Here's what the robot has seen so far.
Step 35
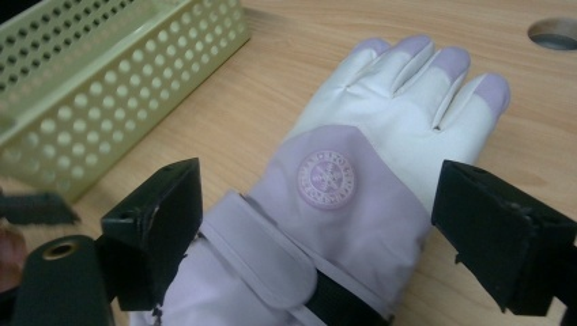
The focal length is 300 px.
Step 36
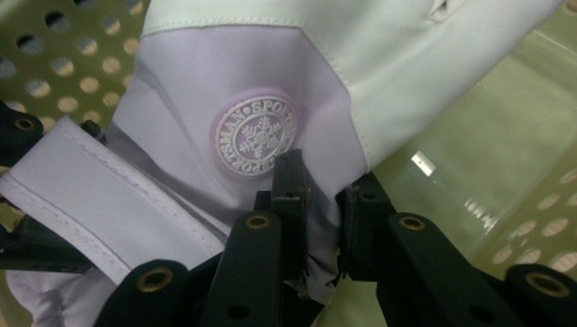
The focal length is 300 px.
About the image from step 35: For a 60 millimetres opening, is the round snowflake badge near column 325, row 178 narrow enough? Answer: Yes.
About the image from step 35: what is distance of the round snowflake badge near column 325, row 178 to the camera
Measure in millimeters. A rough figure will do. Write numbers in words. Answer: One hundred thirty-nine millimetres.
